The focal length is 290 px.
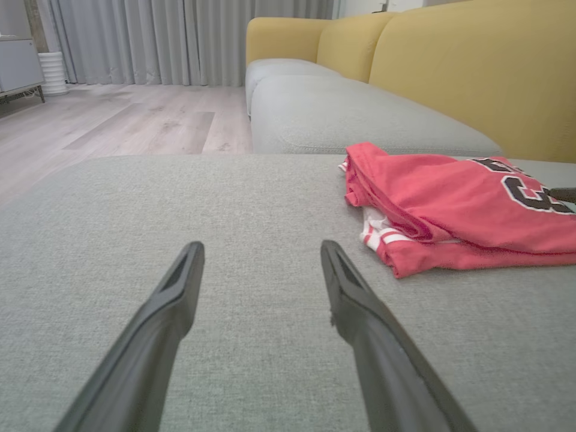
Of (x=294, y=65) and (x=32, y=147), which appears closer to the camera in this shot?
(x=32, y=147)

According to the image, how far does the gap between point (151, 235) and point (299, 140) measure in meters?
0.46

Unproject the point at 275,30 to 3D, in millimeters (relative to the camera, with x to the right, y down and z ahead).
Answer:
(-112, -1575, 2514)

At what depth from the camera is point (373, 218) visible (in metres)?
0.27

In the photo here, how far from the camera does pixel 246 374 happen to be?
0.15 m

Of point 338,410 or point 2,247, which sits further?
point 2,247

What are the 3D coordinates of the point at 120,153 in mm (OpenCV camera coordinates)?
(-850, -322, 1427)

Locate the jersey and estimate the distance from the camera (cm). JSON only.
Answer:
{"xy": [447, 204], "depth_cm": 26.4}

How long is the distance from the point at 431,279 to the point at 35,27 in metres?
3.63

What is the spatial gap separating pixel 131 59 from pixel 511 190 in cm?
391.9

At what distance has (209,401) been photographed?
14.3 centimetres

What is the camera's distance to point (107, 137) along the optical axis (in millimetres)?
1638

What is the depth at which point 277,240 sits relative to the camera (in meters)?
0.25

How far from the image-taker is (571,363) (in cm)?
17.9

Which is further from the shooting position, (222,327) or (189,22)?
(189,22)

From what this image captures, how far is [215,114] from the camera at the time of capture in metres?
2.21

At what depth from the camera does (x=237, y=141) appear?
170.3 cm

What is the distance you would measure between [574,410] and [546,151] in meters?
0.72
